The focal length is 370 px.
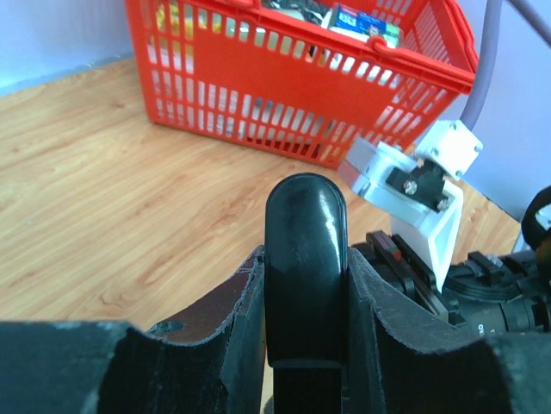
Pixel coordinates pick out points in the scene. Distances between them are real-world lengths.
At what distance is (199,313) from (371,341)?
3.9cm

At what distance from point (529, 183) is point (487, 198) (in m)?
0.09

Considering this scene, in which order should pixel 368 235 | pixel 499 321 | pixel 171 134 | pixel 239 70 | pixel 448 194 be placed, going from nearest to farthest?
pixel 448 194 → pixel 499 321 → pixel 368 235 → pixel 239 70 → pixel 171 134

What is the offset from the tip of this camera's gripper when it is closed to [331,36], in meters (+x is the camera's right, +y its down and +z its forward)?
(0.049, -0.205, 0.256)

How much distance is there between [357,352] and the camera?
103 mm

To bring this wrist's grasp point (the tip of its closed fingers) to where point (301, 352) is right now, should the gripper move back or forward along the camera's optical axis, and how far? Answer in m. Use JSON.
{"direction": "back", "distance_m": 0.028}

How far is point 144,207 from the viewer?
496mm

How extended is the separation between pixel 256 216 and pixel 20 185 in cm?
28.7

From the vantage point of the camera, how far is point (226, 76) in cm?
48.0

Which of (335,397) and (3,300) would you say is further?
(3,300)

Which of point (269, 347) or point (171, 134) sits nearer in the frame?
point (269, 347)

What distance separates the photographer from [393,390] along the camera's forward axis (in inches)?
2.48

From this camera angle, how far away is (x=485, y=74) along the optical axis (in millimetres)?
159

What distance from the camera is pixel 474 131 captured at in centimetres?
69.1

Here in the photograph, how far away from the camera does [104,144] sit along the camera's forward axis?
54.0cm

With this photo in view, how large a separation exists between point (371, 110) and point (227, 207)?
0.24m

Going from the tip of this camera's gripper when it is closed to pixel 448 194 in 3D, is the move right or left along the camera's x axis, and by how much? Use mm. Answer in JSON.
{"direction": "right", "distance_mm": 64}

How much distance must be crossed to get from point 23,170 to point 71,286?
0.17m

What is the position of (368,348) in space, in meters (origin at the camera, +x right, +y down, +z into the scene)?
(0.022, 0.033, 0.085)

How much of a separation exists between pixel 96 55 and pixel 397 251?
64.2 cm

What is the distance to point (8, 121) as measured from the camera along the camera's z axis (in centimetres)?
52.4

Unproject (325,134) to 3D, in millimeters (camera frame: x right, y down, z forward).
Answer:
(74, -106, 547)

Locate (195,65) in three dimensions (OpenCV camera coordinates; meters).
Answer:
(-0.098, -0.175, 0.475)

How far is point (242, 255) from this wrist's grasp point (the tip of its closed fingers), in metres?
0.35

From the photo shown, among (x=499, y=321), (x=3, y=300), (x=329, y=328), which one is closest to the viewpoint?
(x=329, y=328)

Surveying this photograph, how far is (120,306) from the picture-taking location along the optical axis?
16.40 inches

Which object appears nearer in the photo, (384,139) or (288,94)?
(288,94)
